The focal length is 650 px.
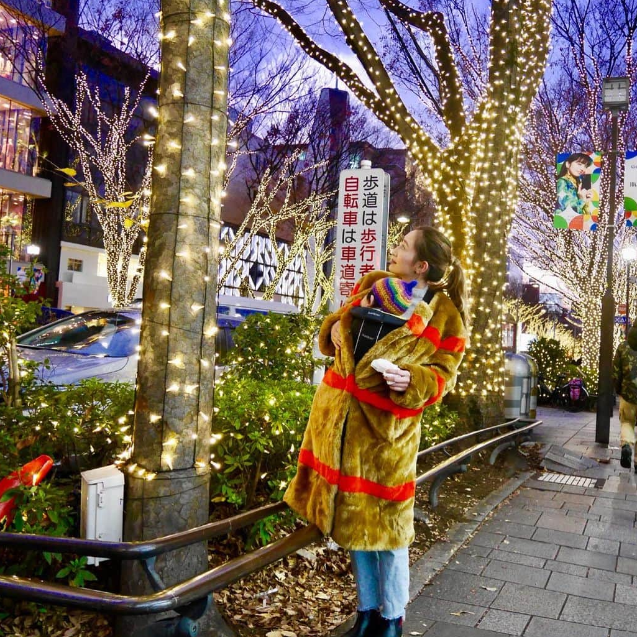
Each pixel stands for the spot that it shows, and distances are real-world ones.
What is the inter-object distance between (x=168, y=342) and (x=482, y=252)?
6401mm

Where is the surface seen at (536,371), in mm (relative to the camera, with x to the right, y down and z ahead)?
(3919, 964, 11690)

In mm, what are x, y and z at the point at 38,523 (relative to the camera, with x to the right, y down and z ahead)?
(-1315, 964, 3042)

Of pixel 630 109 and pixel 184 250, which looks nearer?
pixel 184 250

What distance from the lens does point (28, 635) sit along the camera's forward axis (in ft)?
9.90

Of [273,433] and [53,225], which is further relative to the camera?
[53,225]

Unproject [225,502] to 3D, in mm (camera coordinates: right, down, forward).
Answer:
(-604, 1193, 4197)

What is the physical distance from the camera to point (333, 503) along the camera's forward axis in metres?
2.88

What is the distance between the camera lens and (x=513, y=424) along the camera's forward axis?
26.8 feet

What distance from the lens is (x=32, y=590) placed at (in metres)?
2.08

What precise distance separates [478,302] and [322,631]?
19.3 ft

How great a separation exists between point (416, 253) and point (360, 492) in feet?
3.64

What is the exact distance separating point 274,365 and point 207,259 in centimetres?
345

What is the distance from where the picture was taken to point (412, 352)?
2.83m

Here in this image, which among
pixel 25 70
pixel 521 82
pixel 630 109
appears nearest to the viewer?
pixel 521 82

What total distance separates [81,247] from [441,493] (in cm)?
2552

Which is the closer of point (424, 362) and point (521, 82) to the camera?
point (424, 362)

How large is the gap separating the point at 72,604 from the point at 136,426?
1.05 m

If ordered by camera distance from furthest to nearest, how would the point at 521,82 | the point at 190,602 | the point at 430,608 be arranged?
the point at 521,82 → the point at 430,608 → the point at 190,602

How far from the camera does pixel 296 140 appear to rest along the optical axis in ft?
72.5

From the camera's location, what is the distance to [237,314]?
10.5 metres

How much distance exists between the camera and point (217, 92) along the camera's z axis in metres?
3.14

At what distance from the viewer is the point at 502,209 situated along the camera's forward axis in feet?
28.7
